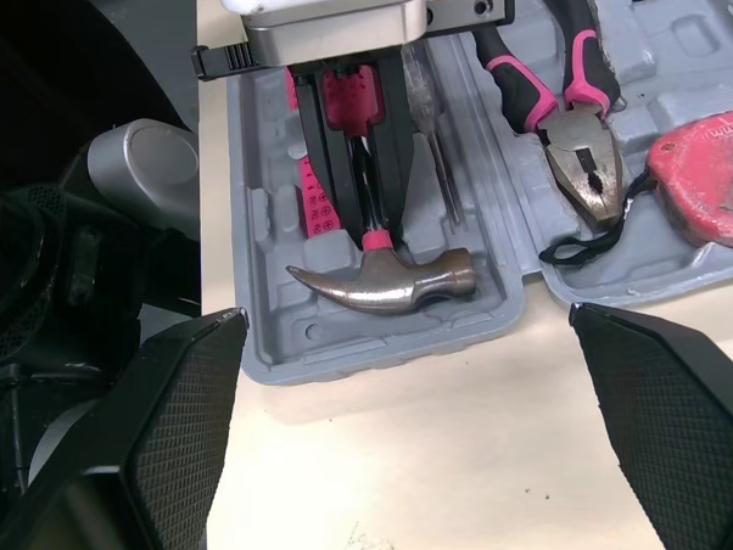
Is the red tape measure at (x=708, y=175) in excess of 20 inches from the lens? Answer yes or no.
No
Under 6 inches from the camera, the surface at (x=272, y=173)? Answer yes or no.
No
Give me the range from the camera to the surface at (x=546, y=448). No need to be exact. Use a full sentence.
The camera depth at the surface at (x=546, y=448) is 7 inches.
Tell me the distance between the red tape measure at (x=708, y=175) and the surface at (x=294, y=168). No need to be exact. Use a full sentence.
The segment joining the red tape measure at (x=708, y=175) and the surface at (x=294, y=168) has a length of 7 inches.
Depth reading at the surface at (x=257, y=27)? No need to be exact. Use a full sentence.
Measured from the camera, the surface at (x=257, y=27) is 4 inches away.
